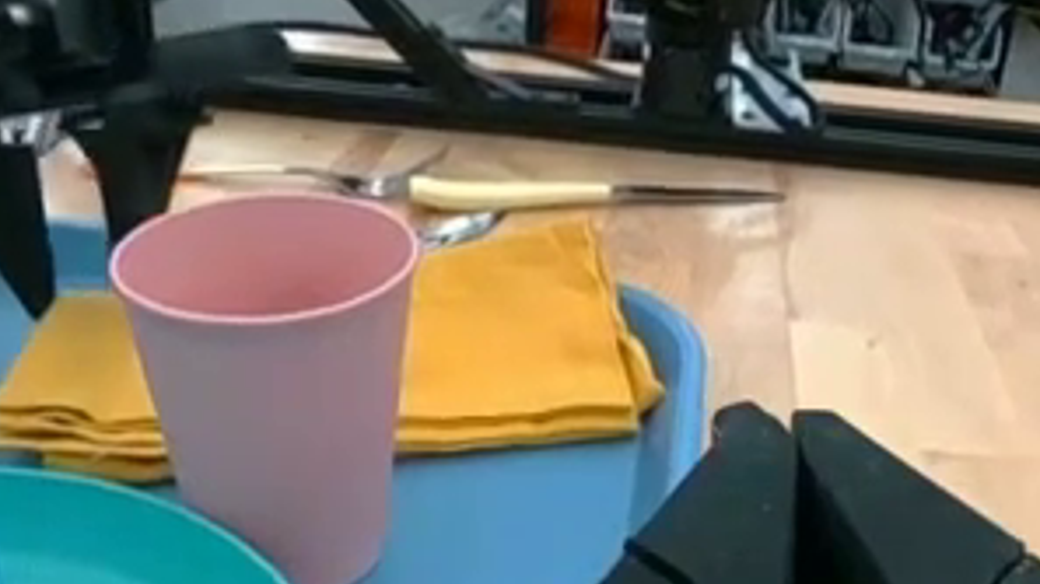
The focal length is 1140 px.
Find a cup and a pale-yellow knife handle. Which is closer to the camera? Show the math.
Cup: pixel (264, 278), depth ~ 36.4 cm
Pale-yellow knife handle: pixel (449, 197), depth ~ 62.7 cm
Depths: 36.4 < 62.7
Answer: cup
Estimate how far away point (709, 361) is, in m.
0.469
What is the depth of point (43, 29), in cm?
40.2
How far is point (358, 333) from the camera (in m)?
0.313
